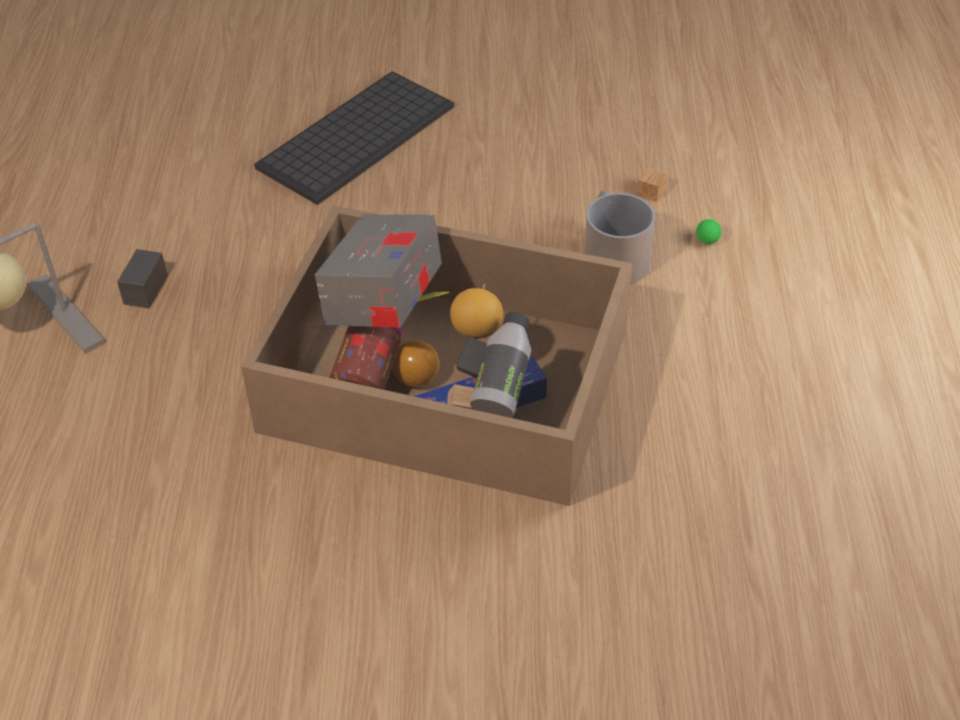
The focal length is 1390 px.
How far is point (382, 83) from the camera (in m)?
2.17
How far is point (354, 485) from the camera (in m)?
1.65
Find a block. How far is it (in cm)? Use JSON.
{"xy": [652, 185], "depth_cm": 198.0}
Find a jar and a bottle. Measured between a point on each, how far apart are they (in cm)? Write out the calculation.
Jar: pixel (367, 355), depth ~ 167.4 cm
Bottle: pixel (503, 368), depth ~ 161.0 cm
Gap across the image ~ 16.4 cm
Depth gap = 167.4 - 161.0 = 6.4 cm
Distance = sqrt(gap across the image**2 + depth gap**2) = sqrt(16.4**2 + 6.4**2) = 17.6 cm
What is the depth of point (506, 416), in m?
1.63
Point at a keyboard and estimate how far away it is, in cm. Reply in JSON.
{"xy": [353, 137], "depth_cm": 208.3}
